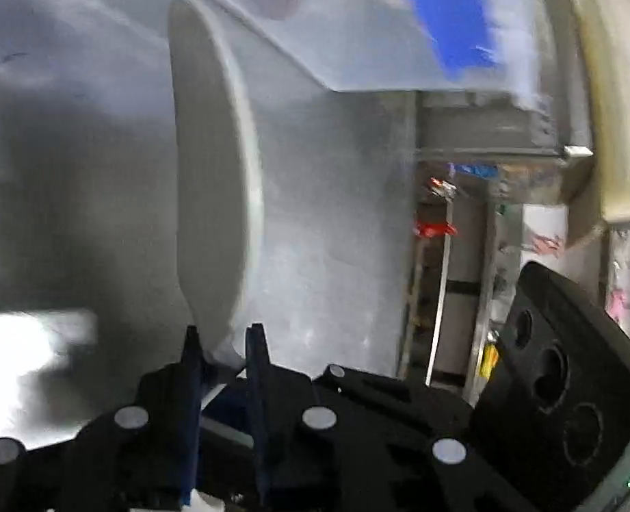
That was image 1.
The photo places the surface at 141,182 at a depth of 14.3 cm.
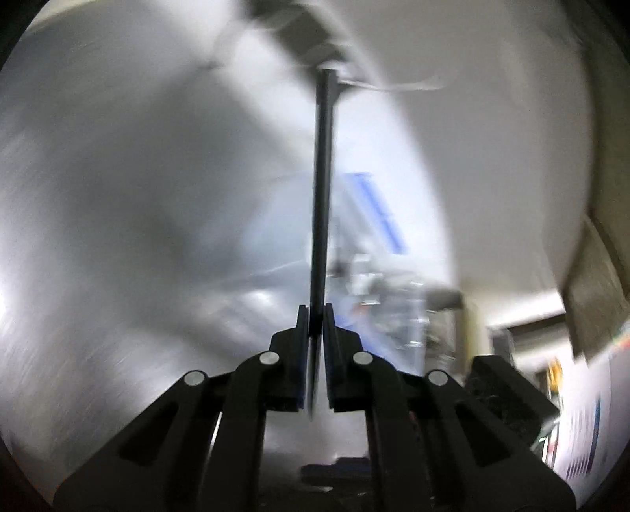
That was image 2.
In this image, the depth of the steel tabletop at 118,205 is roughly 18.7 cm.
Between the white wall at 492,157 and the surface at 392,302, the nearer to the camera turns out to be the white wall at 492,157.
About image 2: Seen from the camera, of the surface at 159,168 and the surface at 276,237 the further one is the surface at 276,237.
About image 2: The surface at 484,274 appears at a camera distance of 59.4 cm.
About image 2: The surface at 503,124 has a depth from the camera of 29.7 cm.
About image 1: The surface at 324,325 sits 30.4 cm from the camera.
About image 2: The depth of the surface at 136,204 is 20.6 cm.
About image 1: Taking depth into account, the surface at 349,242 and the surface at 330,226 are 3.7 cm apart.
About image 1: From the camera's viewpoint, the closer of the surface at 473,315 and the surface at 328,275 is the surface at 328,275.
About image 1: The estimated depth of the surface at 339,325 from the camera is 32.7 cm.
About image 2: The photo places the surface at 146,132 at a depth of 22.3 cm.
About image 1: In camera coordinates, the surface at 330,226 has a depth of 29.4 cm.
